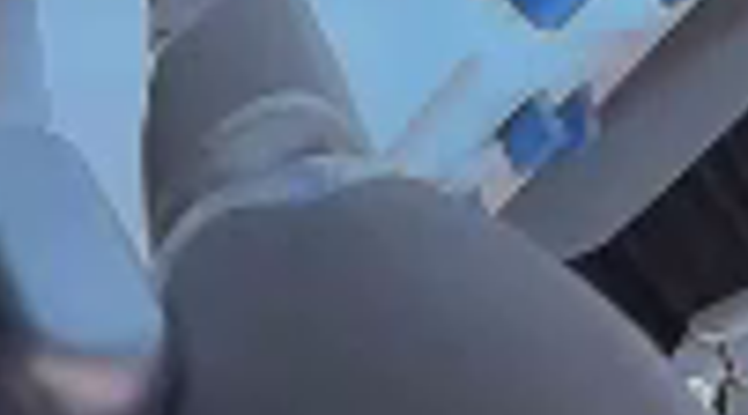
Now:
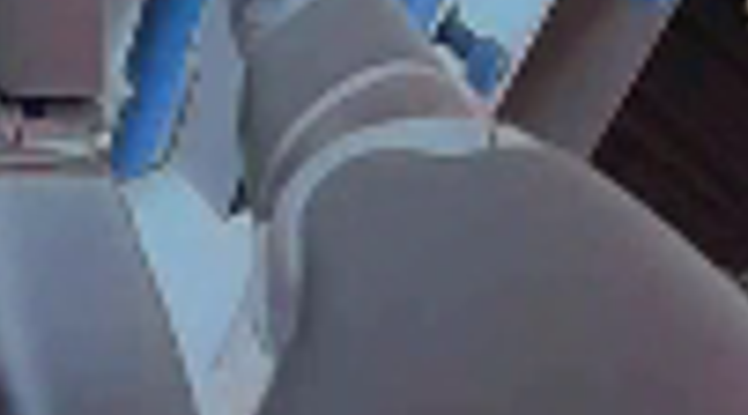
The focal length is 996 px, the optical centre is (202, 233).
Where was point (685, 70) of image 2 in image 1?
out of view
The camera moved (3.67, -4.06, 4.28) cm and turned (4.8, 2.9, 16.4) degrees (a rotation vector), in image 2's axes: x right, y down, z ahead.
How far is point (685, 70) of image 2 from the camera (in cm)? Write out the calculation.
Match in image 1: out of view, so can't triangulate
Depth by eye ≈ 231.6 cm
